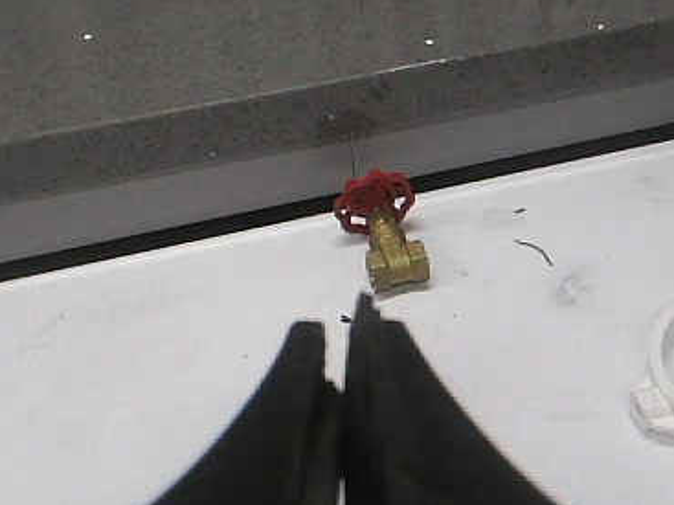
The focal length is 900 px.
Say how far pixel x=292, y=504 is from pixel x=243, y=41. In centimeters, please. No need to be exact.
58 cm
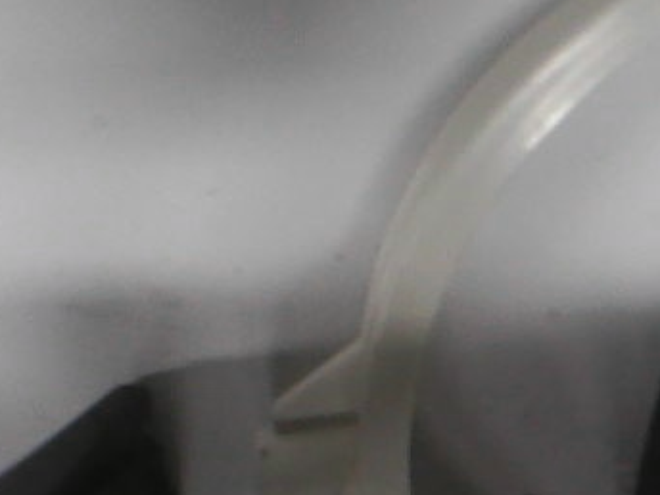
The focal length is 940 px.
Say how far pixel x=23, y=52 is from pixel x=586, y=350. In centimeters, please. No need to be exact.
8 cm
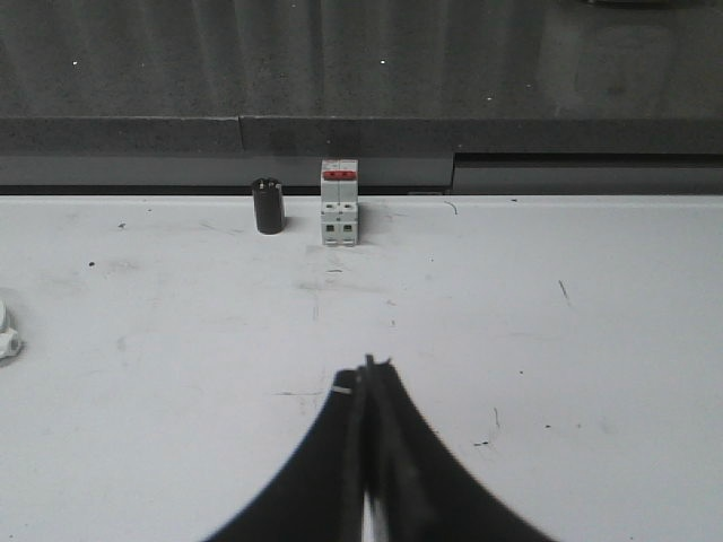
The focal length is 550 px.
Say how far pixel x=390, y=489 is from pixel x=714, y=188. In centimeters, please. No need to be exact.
68 cm
